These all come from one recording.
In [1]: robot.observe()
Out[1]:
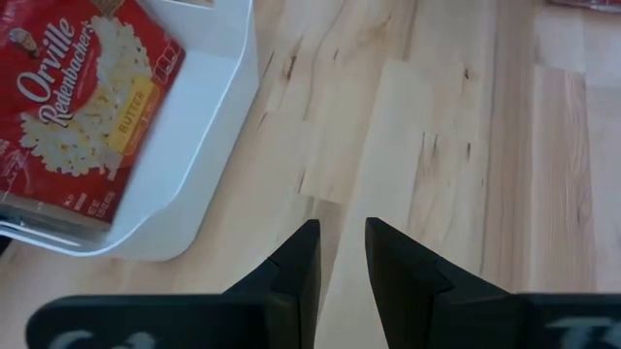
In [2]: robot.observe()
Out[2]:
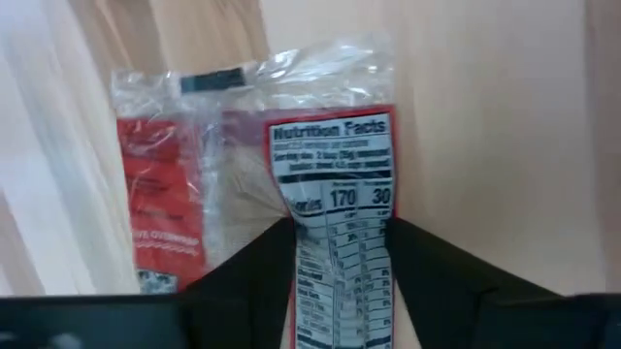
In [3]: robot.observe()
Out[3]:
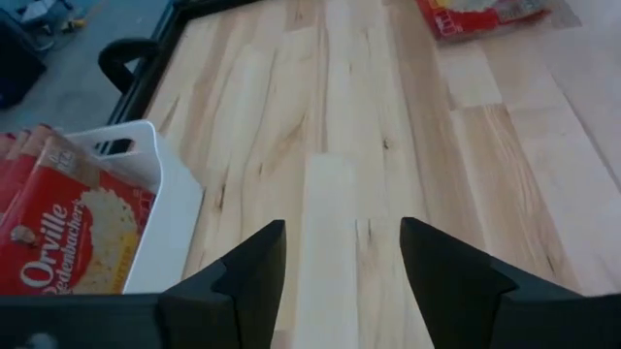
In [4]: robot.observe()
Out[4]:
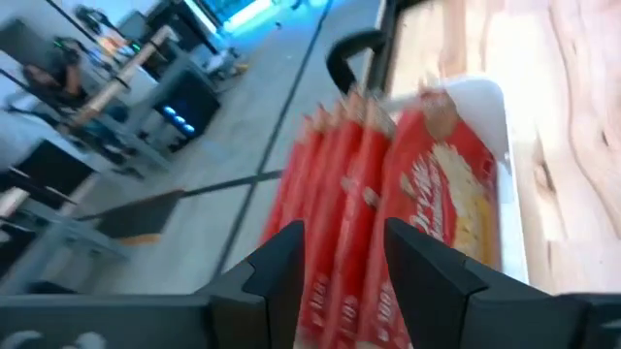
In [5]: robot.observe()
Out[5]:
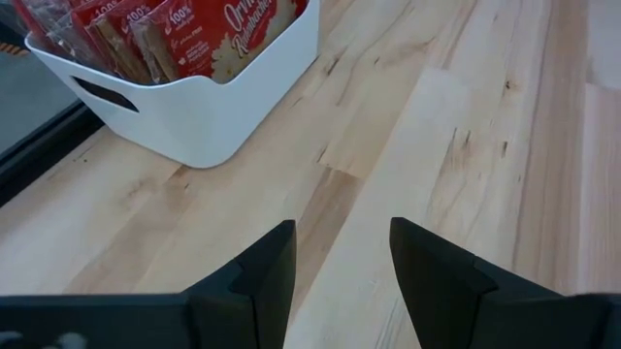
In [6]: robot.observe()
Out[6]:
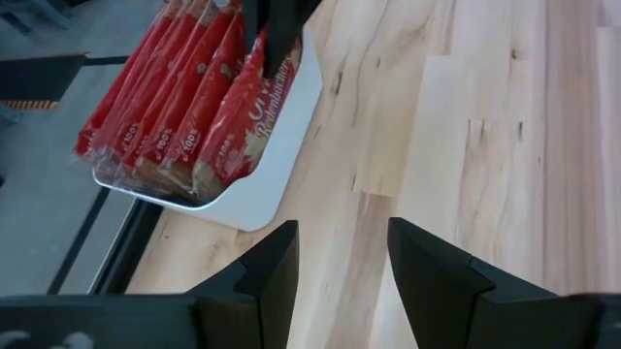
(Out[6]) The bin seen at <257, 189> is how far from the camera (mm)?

239 mm

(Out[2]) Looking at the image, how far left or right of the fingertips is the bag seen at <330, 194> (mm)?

5 mm left

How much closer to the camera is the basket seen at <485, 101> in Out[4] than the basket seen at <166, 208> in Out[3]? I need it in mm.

46 mm

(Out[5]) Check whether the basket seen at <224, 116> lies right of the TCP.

Nope

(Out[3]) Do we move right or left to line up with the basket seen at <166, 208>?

Left

